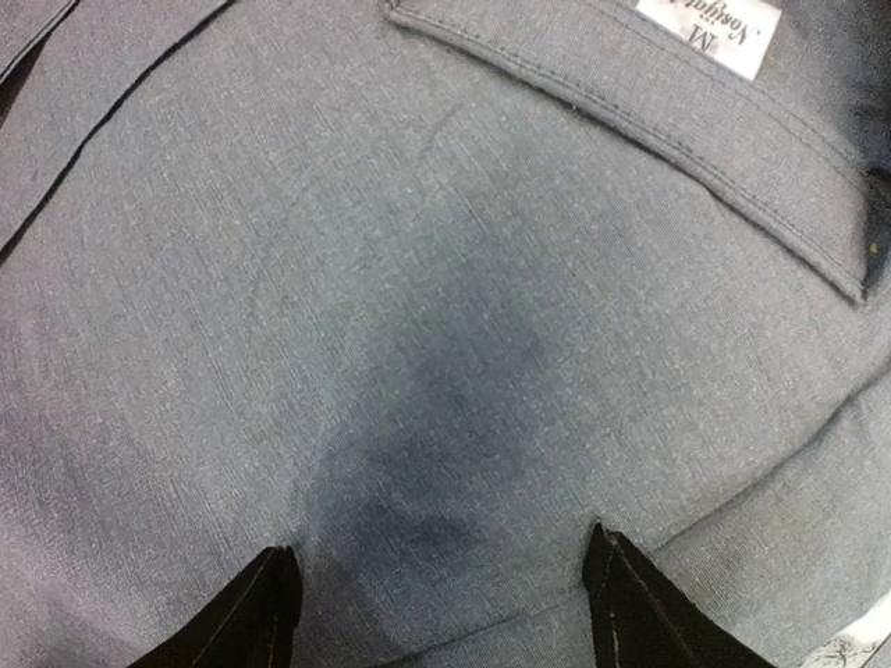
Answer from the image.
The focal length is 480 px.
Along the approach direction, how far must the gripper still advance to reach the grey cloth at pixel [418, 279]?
About 32 millimeters.
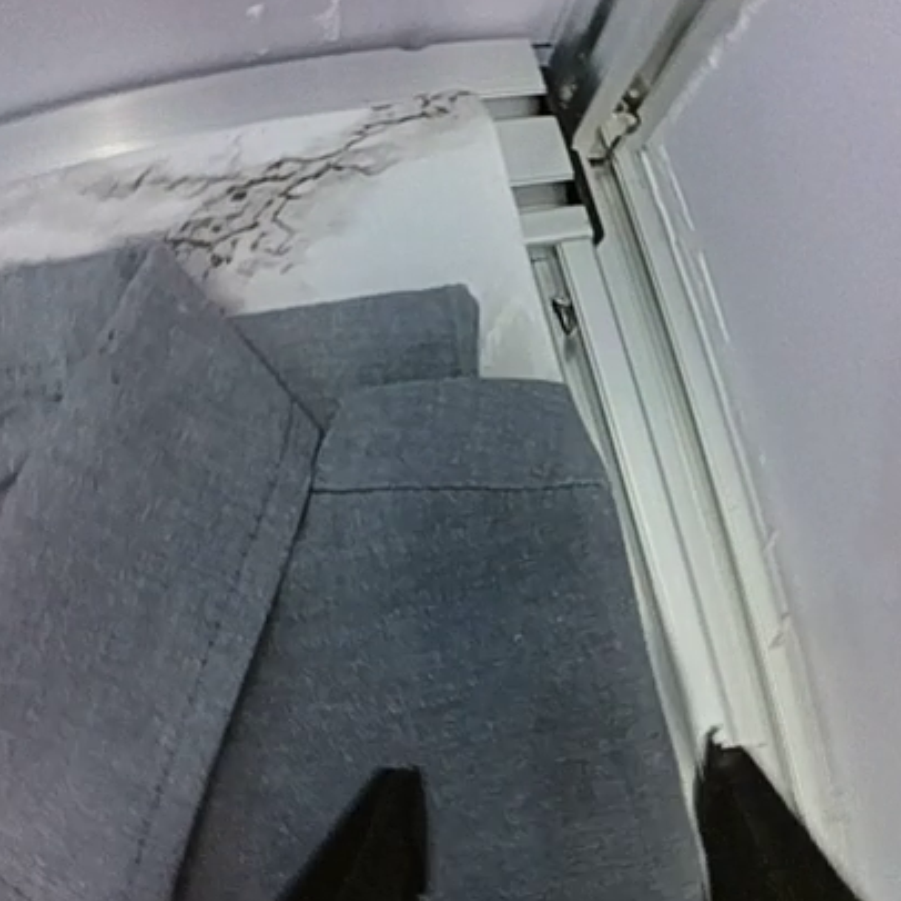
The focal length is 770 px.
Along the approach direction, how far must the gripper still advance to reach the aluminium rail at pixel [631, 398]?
About 102 millimeters.
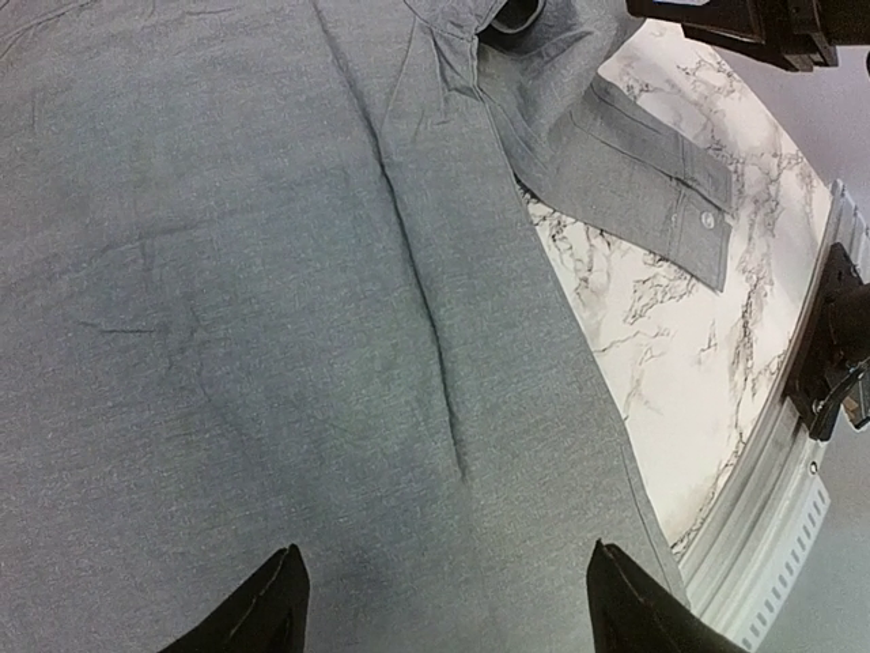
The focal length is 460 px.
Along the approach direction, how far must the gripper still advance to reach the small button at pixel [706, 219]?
About 220 millimeters.
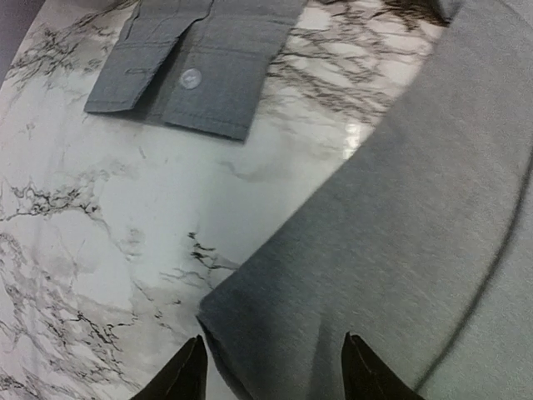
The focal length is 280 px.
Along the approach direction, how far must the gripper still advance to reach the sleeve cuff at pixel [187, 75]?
About 102 millimeters.
